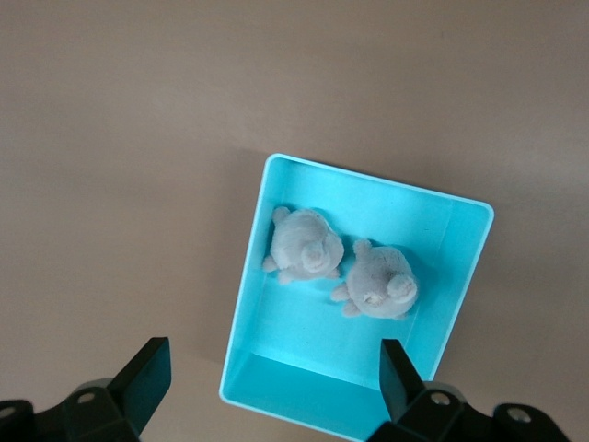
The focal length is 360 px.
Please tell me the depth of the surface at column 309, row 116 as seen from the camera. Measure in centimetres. Roughly 45.9 centimetres.
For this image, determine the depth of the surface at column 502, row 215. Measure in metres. The surface at column 502, row 215 sits about 0.453 metres away.
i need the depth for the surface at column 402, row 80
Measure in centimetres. It's about 43.6 centimetres away.
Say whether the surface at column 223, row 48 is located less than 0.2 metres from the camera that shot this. nope
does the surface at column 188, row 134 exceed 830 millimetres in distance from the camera nope
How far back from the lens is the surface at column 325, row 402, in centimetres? Somewhere near 48.4 centimetres.
